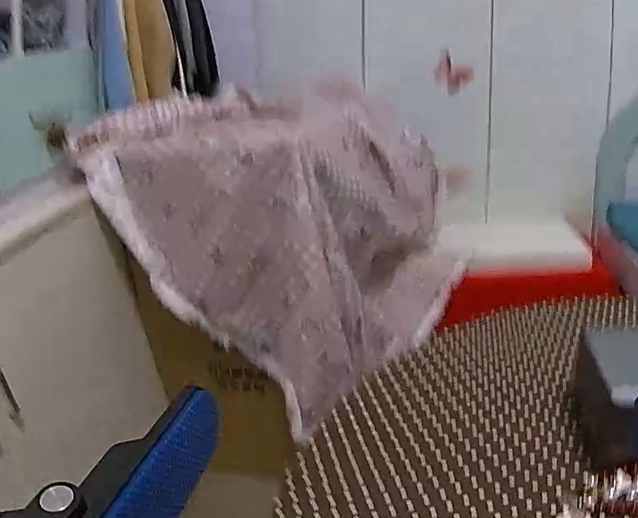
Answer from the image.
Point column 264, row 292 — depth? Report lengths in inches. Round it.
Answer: Maybe 39 inches.
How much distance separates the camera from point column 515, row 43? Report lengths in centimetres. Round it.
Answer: It's about 139 centimetres away.
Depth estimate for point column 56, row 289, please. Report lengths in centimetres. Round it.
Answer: The camera is 83 centimetres from point column 56, row 289.
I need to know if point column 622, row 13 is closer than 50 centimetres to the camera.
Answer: No.
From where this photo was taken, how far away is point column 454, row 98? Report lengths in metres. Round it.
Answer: It's about 1.50 metres away.
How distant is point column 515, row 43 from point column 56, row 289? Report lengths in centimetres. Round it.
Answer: 140 centimetres or so.
